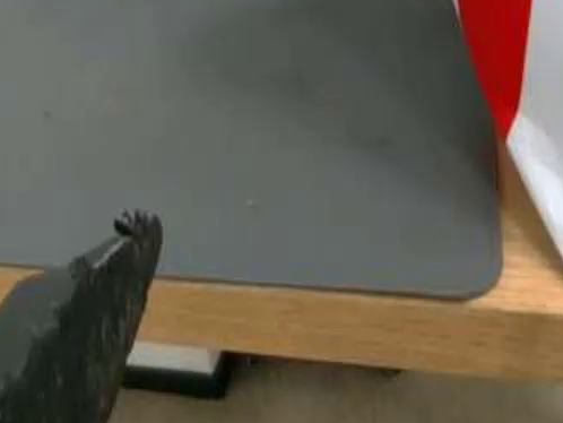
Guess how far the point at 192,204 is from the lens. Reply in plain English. The depth of the point at 192,204 is 26.4 centimeters.
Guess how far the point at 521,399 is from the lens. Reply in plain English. The depth of the point at 521,399 is 112.8 centimeters.
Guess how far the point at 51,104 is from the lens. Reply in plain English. The depth of the point at 51,104 is 36.4 centimeters.
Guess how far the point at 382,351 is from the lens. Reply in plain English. The depth of the point at 382,351 is 21.9 centimeters.
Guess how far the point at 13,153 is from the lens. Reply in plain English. The depth of the point at 13,153 is 32.2 centimeters.
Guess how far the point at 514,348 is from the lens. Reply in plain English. The depth of the point at 514,348 is 20.2 centimeters.
